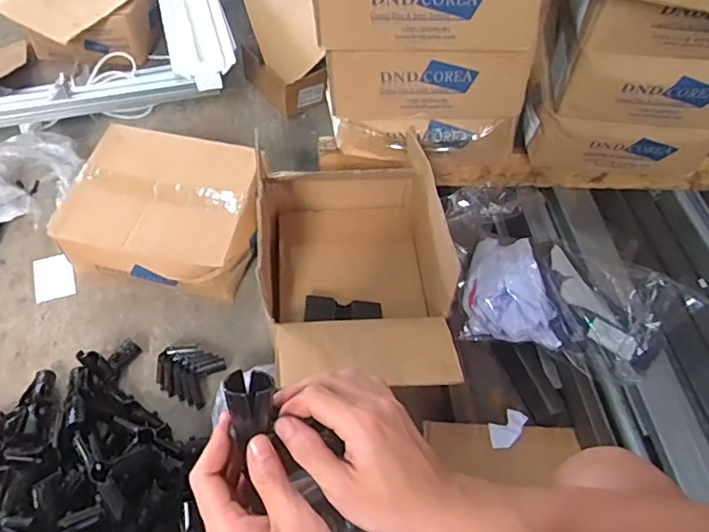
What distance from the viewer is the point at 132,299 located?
1010 millimetres

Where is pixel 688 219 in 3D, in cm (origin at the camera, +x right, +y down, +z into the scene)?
(67.6, -9.6, 111.1)

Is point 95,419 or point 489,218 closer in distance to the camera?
point 95,419

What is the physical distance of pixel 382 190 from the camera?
43.05 inches

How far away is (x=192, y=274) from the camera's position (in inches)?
37.17

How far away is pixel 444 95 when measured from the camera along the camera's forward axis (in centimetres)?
87.0

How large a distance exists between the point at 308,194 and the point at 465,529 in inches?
31.22

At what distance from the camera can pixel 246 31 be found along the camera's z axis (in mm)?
1400

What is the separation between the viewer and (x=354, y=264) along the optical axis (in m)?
1.03

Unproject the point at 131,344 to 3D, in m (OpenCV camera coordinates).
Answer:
(-0.378, 0.133, 0.934)

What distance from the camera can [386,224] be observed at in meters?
1.07

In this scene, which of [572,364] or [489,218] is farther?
[489,218]

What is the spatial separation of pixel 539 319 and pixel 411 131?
0.38 metres

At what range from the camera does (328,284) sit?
1.01 metres

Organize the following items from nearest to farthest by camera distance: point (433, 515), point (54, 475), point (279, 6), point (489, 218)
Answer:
point (433, 515) < point (54, 475) < point (489, 218) < point (279, 6)

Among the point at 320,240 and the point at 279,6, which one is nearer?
the point at 320,240

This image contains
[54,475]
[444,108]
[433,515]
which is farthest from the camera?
[444,108]

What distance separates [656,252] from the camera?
1.09 meters

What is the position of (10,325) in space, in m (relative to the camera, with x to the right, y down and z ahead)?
(-0.604, 0.103, 0.966)

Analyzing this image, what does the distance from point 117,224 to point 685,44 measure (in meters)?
0.94

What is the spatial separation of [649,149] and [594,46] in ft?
0.88

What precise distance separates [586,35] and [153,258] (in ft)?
2.54

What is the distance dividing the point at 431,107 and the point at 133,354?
2.130 ft
